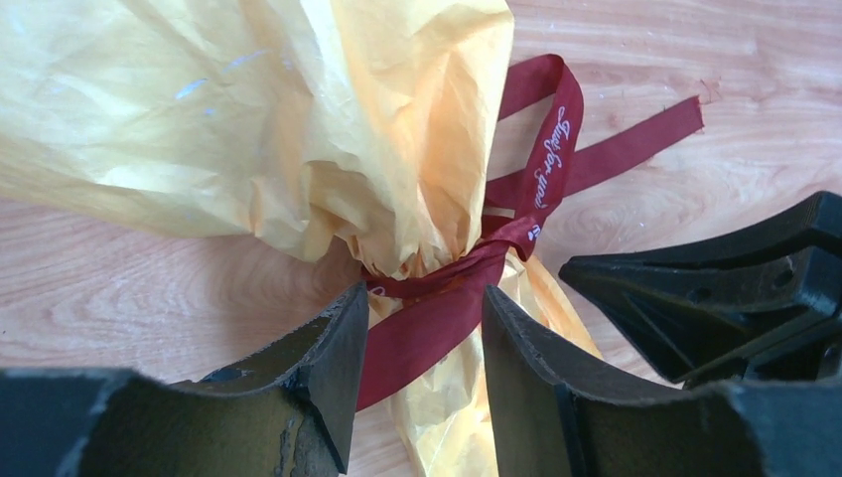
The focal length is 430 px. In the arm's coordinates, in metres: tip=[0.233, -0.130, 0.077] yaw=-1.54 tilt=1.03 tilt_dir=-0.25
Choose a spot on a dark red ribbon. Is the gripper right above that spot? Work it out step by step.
Dark red ribbon: at (413, 338)
Going straight down, the gripper lands at: (413, 292)
Offset right in the picture ≈ -0.001 m
Offset up in the picture ≈ -0.017 m
Picture right, in the arm's axes = (cos(yaw), sin(yaw)) = (cos(-1.54), sin(-1.54)) = (0.031, -1.000)
Picture up, in the arm's axes = (-sin(yaw), cos(yaw)) = (1.000, 0.031)
Move = offset right · picture right + offset up · picture up = -0.001 · (0.031, -1.000) + (-0.017) · (1.000, 0.031) = (-0.017, 0.000) m
New position = tip + move = (0.233, -0.130) + (-0.017, 0.000) = (0.216, -0.130) m
Length of the move = √((-0.017)² + 0.000²) = 0.017 m
Lined up (within 0.02 m)? 0.017 < 0.02, so yes
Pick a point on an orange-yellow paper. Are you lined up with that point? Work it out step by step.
Orange-yellow paper: at (282, 119)
Going straight down, the gripper lands at: (413, 292)
Offset right in the picture ≈ -0.053 m
Offset up in the picture ≈ 0.042 m
Picture right, in the arm's axes = (cos(yaw), sin(yaw)) = (cos(-1.54), sin(-1.54)) = (0.031, -1.000)
Picture up, in the arm's axes = (-sin(yaw), cos(yaw)) = (1.000, 0.031)
Move = offset right · picture right + offset up · picture up = -0.053 · (0.031, -1.000) + 0.042 · (1.000, 0.031) = (0.040, 0.054) m
New position = tip + move = (0.233, -0.130) + (0.040, 0.054) = (0.273, -0.076) m
Length of the move = √(0.040² + 0.054²) = 0.067 m
Lined up (within 0.02 m)? 0.067 ≥ 0.02, so no
